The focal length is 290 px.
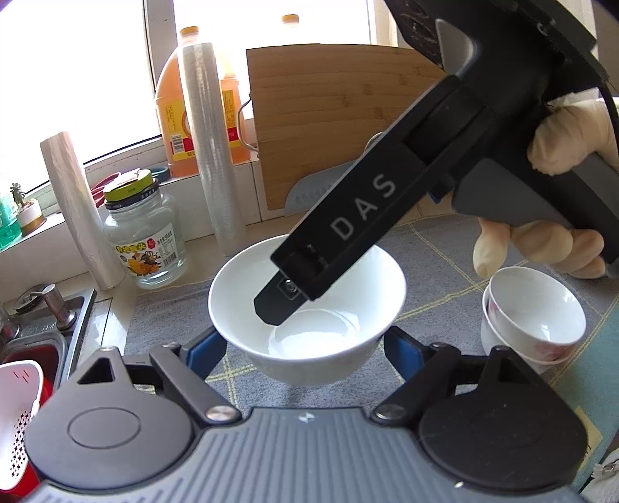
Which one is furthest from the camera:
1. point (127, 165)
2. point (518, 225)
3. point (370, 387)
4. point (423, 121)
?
point (127, 165)

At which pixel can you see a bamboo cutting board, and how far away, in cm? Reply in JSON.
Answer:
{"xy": [329, 124], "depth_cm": 38.2}

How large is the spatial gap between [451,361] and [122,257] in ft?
1.255

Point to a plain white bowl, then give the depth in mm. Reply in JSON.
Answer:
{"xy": [364, 300], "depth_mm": 175}

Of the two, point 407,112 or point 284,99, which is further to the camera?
point 284,99

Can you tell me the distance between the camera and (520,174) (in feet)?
0.279

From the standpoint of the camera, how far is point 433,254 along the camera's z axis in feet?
1.222

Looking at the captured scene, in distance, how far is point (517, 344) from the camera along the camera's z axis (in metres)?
0.173

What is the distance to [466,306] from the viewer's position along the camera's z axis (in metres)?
0.288

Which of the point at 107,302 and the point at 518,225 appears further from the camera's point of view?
the point at 107,302

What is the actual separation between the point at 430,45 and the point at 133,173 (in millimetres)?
360

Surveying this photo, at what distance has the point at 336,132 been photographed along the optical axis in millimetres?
387

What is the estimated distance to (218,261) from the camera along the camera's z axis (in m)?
0.402

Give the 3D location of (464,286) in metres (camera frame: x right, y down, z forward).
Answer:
(0.191, 0.033, 0.314)

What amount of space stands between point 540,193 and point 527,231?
0.024 m

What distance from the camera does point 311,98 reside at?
0.369 m

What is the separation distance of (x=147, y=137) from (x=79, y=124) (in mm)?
171

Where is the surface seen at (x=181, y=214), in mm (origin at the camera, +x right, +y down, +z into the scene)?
(-204, -74, 434)

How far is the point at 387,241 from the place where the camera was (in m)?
0.403

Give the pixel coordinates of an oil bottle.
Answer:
(178, 108)
